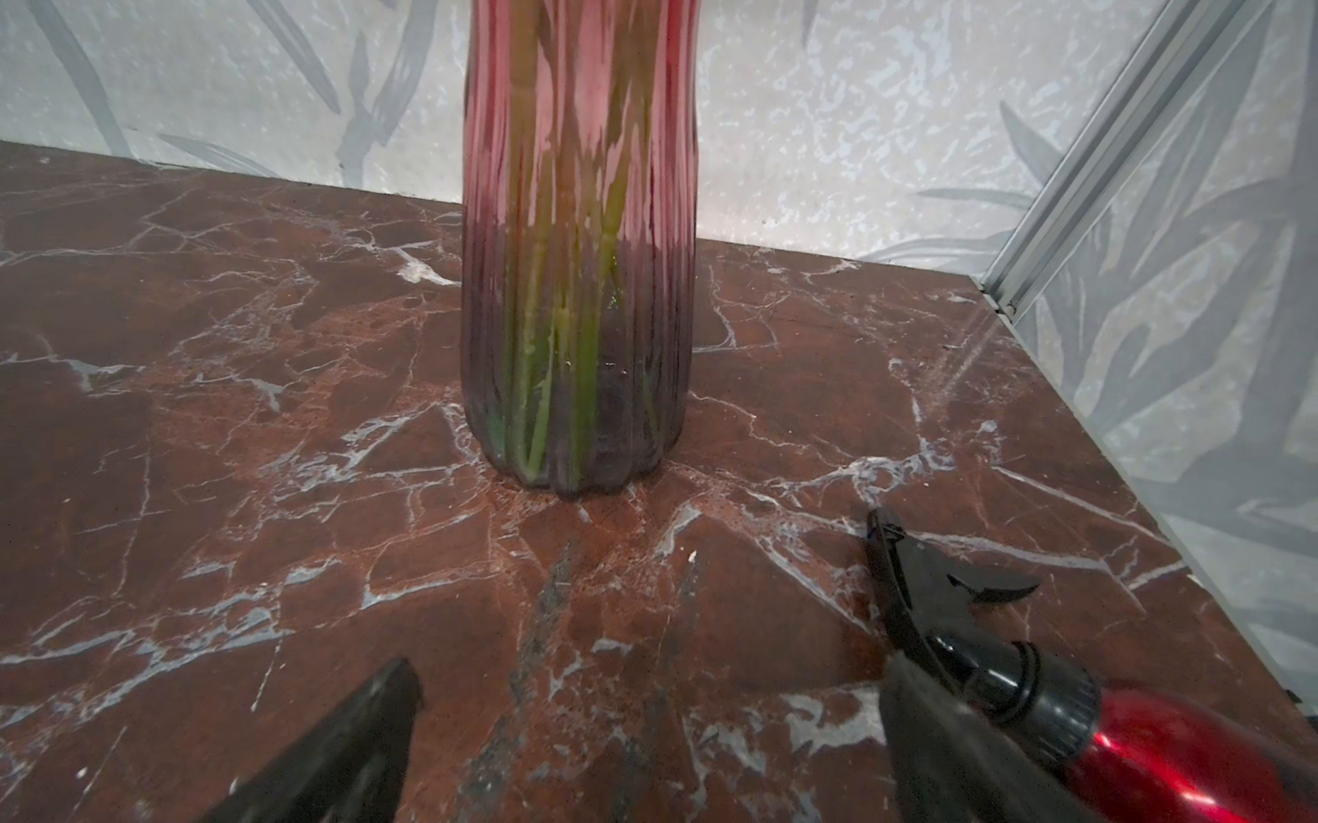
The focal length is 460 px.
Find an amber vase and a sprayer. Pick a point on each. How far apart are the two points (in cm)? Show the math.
Amber vase: pixel (577, 249), depth ~ 14.4 cm
Sprayer: pixel (1176, 748), depth ~ 13.6 cm
Offset across the image ~ 22.6 cm
Depth offset = 14.4 - 13.6 = 0.8 cm
Straight-line distance = sqrt(offset across the image**2 + depth offset**2) = sqrt(22.6**2 + 0.8**2) = 22.6 cm
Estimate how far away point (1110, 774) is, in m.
0.138
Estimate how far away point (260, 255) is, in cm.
31.2
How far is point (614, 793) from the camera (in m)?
0.145
